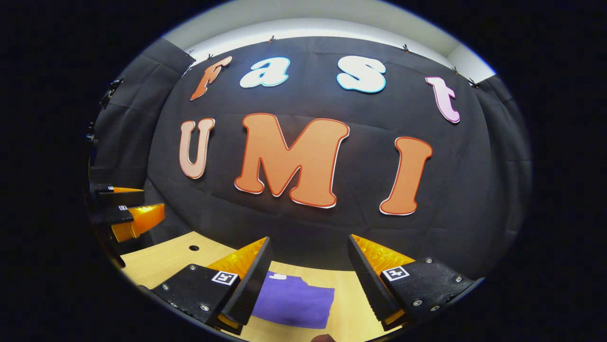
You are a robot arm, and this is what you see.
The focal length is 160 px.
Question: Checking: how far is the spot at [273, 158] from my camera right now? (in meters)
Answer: About 0.454 m.

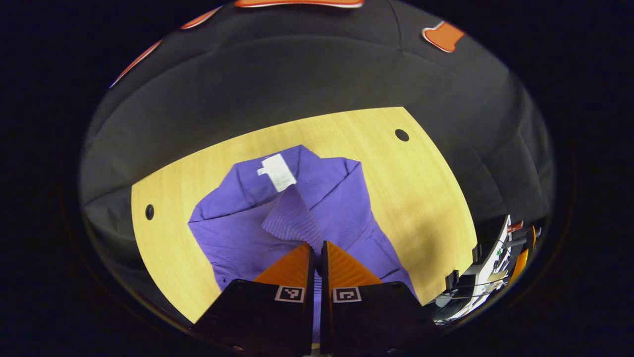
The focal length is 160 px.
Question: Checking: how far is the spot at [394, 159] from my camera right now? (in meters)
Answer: About 0.407 m.

